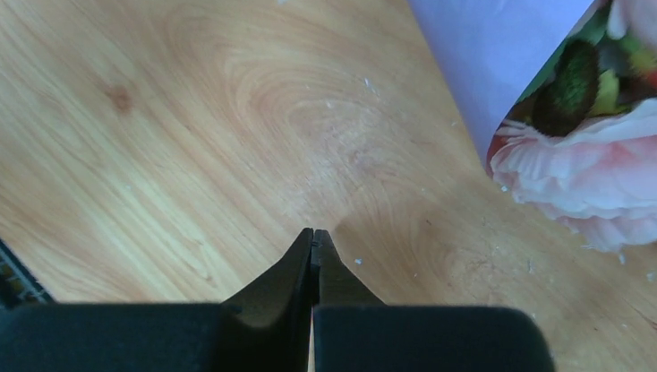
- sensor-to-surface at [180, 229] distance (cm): 19.0
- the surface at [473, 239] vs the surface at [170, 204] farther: surface at [170, 204]
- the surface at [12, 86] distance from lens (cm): 21.3
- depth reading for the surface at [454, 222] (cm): 15.6
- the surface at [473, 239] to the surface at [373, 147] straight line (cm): 5.5
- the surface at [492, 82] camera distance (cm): 10.3
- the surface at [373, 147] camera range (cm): 16.2
